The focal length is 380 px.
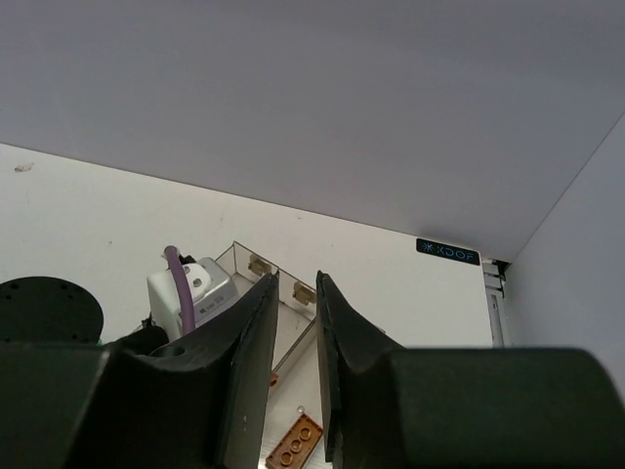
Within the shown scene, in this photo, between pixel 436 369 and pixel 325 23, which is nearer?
pixel 436 369

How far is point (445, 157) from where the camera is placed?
0.56 m

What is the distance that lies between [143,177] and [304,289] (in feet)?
1.31

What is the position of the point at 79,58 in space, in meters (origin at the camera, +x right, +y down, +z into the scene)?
(-0.351, -0.274, 0.569)

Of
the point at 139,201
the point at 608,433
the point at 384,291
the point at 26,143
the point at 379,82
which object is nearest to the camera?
the point at 608,433

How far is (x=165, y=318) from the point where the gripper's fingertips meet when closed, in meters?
0.16

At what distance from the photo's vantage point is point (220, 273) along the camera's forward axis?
26.8 centimetres

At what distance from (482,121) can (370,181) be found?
0.18m

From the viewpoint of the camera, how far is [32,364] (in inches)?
1.27

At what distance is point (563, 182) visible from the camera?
54.8 cm

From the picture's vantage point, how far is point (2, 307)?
184 mm

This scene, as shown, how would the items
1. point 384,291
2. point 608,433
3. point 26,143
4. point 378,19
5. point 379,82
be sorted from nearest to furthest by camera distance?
point 608,433 < point 378,19 < point 379,82 < point 384,291 < point 26,143

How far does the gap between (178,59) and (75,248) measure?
1.050ft

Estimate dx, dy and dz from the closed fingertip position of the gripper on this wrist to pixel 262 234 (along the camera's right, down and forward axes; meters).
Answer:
(-0.078, -0.027, 0.489)

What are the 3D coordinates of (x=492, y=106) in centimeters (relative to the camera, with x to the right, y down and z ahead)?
(23.5, -17.5, 49.6)

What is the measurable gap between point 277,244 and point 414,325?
0.25m

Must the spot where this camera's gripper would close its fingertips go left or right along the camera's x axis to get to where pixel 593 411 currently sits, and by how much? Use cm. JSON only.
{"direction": "right", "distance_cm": 2.9}

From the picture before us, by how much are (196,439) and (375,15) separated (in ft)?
1.64

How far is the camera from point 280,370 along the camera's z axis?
0.48 metres

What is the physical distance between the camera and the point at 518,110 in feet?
1.62

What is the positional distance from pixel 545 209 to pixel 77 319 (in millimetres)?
624

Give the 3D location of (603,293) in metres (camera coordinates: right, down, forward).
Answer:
(0.334, 0.061, 0.435)

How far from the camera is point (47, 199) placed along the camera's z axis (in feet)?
2.09

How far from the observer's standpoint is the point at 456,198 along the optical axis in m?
0.61

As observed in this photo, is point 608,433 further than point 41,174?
No

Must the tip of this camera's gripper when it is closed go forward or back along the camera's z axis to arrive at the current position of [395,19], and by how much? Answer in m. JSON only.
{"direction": "forward", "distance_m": 0.301}
